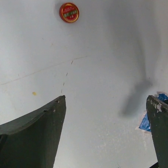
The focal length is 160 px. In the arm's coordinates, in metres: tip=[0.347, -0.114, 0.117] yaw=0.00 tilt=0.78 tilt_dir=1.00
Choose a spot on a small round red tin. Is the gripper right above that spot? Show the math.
Small round red tin: at (68, 11)
Spot straight below the gripper: (71, 76)
Offset right in the image ≈ -0.002 m
Offset up in the image ≈ 0.091 m
Image right, in the arm's axes = (cos(yaw), sin(yaw)) = (cos(0.00), sin(0.00)) = (1.000, 0.000)
Image up, in the arm's axes = (-sin(yaw), cos(yaw)) = (0.000, 1.000)
Move = offset right × image right + offset up × image up = -0.002 × (1.000, 0.000) + 0.091 × (0.000, 1.000) = (-0.002, 0.091) m
Goal = tip + move = (0.347, -0.114) + (-0.002, 0.091) = (0.345, -0.023) m
Distance to move = √((-0.002)² + 0.091²) = 0.091 m
Lined up (within 0.02 m)? 0.091 ≥ 0.02, so no
